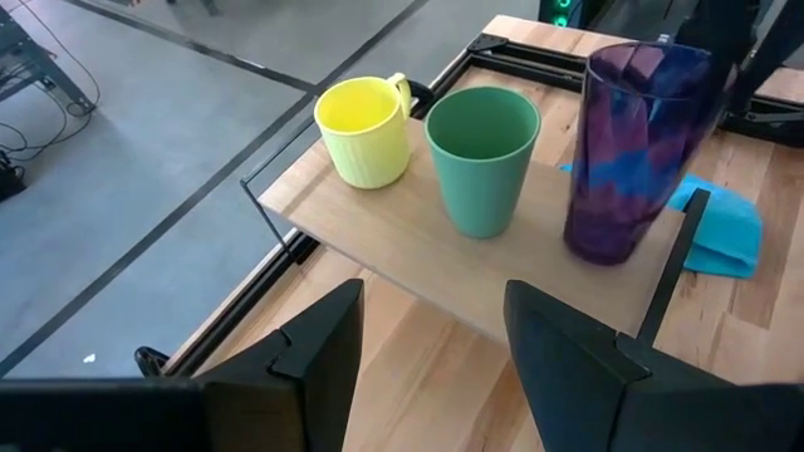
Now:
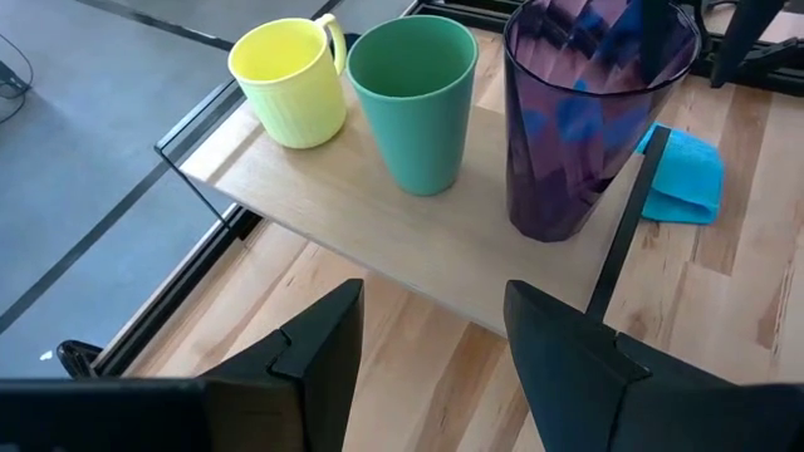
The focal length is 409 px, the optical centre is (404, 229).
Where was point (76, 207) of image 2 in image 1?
[127, 220]
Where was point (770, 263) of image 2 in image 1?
out of view
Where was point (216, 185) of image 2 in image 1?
[290, 217]
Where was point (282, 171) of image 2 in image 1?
[348, 207]
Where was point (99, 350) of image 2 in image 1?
[167, 358]
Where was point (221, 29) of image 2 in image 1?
[271, 61]
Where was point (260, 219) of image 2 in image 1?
[317, 246]
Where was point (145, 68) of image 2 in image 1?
[199, 94]
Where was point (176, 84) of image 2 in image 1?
[226, 110]
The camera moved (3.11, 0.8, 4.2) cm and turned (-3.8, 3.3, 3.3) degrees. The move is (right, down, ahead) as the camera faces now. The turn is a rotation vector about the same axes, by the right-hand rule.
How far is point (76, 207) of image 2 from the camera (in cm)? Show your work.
In image 1: (127, 220)
Lens distortion: small
Without the rotation = (127, 220) rotated by (3.8, -3.3, -3.3) degrees = (90, 209)
Disparity in x = 90 - 76 = 14 px
Pixels from centre = 90 - 404 = -314 px
Depth = (focal length × move right - pixels from centre × move ahead) / disparity = (409 × 3.11 - (-314) × 4.2) / 14 = (1271.99 - (-1318.8)) / 14 = 2590.79 / 14 = 185.1 cm
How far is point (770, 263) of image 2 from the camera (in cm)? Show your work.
In image 1: out of view, so can't triangulate
Depth by eye ≈ 42.9 cm
